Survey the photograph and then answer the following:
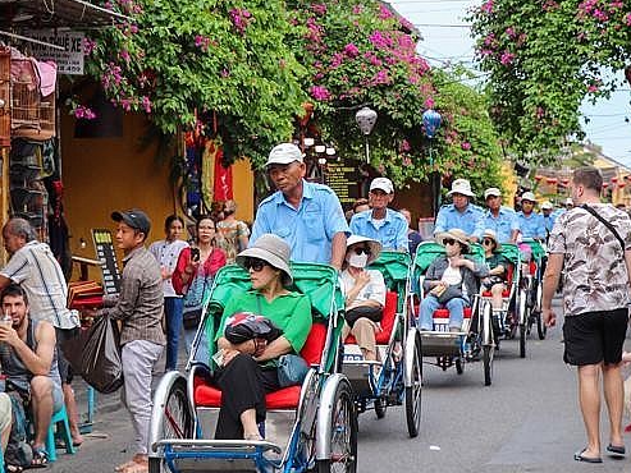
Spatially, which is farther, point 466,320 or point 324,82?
point 324,82

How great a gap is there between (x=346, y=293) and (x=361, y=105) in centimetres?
1767

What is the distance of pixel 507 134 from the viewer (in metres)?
24.0

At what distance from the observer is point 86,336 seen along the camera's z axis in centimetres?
978

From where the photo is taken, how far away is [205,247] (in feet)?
48.5

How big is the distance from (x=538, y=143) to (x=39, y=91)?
39.5ft

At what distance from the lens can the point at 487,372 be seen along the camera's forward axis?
46.6 ft

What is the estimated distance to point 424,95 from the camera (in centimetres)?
2969

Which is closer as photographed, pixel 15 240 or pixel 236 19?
pixel 15 240

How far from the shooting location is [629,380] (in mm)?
12180

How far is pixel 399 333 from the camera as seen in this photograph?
11064mm

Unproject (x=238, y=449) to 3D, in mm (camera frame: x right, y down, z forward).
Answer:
(-388, 1077, 6765)

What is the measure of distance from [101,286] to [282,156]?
558 centimetres

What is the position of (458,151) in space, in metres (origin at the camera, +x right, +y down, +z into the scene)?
(3.80, -2.26, 35.33)

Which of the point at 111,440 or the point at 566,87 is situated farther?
the point at 566,87

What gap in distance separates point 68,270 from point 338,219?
830 cm

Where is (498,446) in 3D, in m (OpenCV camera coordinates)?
(1.43, 1.64, 10.45)

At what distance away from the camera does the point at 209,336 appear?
8.16 meters

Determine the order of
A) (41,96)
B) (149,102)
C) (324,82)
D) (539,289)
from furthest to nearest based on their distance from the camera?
(324,82)
(539,289)
(149,102)
(41,96)

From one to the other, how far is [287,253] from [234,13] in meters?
9.22

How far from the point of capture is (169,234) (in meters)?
14.7

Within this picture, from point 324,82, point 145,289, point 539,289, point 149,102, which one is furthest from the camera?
point 324,82

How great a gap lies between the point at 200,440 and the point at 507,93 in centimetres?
1723
